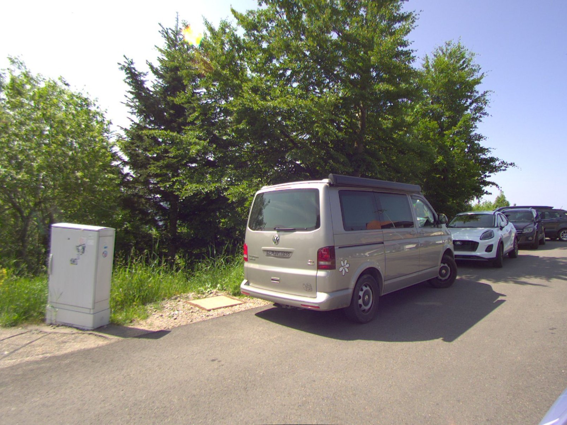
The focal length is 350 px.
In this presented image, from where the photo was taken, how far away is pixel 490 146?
16200 millimetres

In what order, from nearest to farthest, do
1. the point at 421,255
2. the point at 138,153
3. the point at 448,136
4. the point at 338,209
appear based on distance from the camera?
the point at 338,209, the point at 421,255, the point at 138,153, the point at 448,136

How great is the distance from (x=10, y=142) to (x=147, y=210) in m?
5.51

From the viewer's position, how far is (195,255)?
42.1 ft

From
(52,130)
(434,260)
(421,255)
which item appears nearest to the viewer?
(421,255)

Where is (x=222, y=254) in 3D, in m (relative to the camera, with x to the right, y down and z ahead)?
(-1.31, 0.87, 7.72)

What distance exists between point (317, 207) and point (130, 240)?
10734mm

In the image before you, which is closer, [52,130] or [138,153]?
[52,130]

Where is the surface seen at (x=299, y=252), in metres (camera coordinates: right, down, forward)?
(0.22, 0.51, 4.65)

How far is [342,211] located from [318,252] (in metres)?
0.61

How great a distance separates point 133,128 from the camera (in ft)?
37.1

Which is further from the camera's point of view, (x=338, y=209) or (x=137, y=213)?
(x=137, y=213)

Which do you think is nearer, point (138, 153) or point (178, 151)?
point (178, 151)

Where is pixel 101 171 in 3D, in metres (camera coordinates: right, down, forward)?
(-5.26, -1.15, 10.46)

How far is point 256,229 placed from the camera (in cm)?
532

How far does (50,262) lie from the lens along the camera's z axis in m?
4.86

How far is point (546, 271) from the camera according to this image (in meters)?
8.27

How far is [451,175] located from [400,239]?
13929 millimetres

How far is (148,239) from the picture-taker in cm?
1375

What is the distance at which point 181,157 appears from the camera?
11.7 metres

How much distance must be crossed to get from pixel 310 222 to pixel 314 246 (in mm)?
324

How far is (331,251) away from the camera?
4.36 m

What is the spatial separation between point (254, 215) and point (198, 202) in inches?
287
